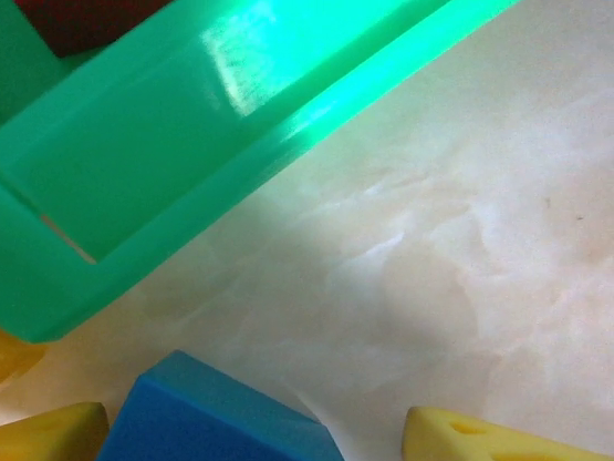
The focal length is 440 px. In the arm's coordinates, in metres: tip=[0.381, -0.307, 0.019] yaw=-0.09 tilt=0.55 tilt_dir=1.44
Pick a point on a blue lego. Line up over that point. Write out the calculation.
Blue lego: pixel (201, 453)
Spot straight below the gripper: (256, 427)
Error right in the picture ≈ -0.009 m
Error up in the picture ≈ 0.003 m
Picture right, in the arm's axes = (cos(yaw), sin(yaw)) = (cos(-0.09), sin(-0.09)) = (0.996, -0.090)
Picture up, in the arm's axes = (-sin(yaw), cos(yaw)) = (0.090, 0.996)
Move = error right × picture right + error up × picture up = -0.009 × (0.996, -0.090) + 0.003 × (0.090, 0.996) = (-0.009, 0.004) m
Goal = tip + move = (0.381, -0.307) + (-0.009, 0.004) = (0.372, -0.303) m
Distance to move = √((-0.009)² + 0.004²) = 0.010 m
Lined up before the move (within 0.02 m)? 0.010 < 0.02, so yes
